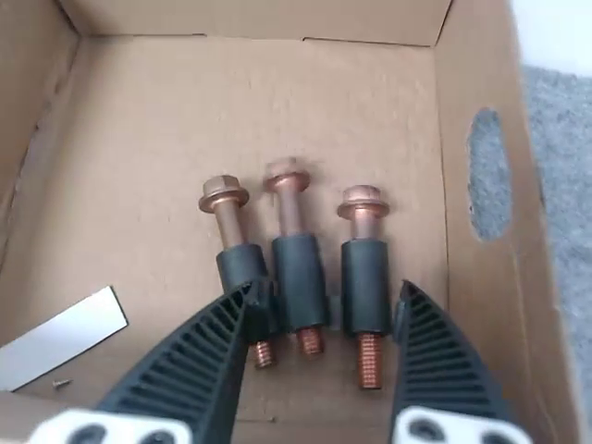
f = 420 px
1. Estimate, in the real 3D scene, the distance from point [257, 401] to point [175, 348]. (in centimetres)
approx 6.5 cm
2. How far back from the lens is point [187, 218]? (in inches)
Its depth is about 6.8 in.
